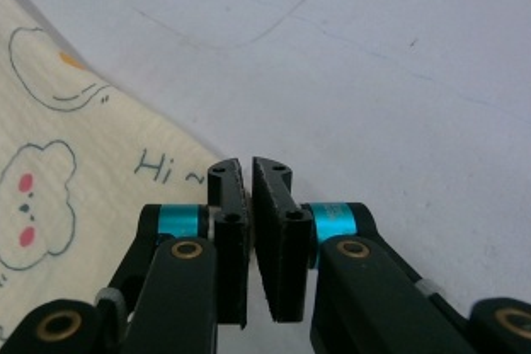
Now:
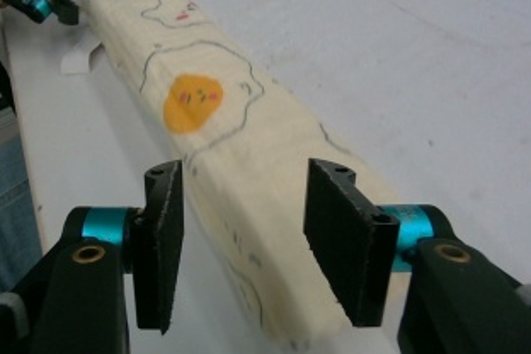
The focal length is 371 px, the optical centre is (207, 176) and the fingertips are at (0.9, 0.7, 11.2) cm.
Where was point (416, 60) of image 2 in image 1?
[151, 79]
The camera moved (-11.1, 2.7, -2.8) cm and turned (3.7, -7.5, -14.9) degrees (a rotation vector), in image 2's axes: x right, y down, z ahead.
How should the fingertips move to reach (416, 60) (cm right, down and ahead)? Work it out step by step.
In image 1: (151, 79)
Lens distortion: small
Without the rotation = (151, 79) rotated by (-3.7, 7.5, 14.9) degrees = (223, 100)
Parallax in x = 223 − 416 = -193 px
Pixels from centre = 223 − 207 = 16 px
Depth = (focal length × move right − pixels from centre × move ahead) / parallax = (371 × (-11.1) − 16 × (-2.8)) / (-193) = (-4118.1 − (-44.8)) / (-193) = -4073.3 / (-193) = 21.1 cm
Right of the camera ≈ 12.0 cm
Down from the camera ≈ -6.7 cm
Offset = (right, down, depth) − fingertips = (12.0, -6.7, 21.1) − (0.9, 0.7, 11.2) = (11.1, -7.4, 9.9) cm
Is that point where the fingertips would close? no
